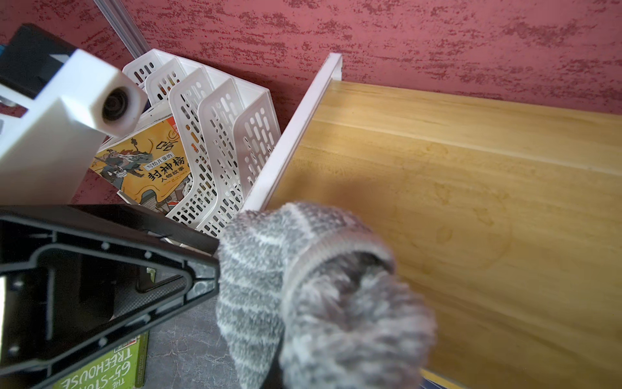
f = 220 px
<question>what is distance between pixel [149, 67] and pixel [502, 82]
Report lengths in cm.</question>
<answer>Around 64.5 cm, point to point.</answer>
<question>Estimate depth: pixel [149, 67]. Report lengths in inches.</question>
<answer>Looks like 18.3 in.</answer>
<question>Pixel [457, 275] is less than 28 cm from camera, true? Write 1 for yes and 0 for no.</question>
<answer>1</answer>
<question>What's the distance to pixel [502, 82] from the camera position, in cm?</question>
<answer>It's roughly 31.1 cm from the lens.</answer>
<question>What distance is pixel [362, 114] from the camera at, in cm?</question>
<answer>Close to 19.5 cm.</answer>
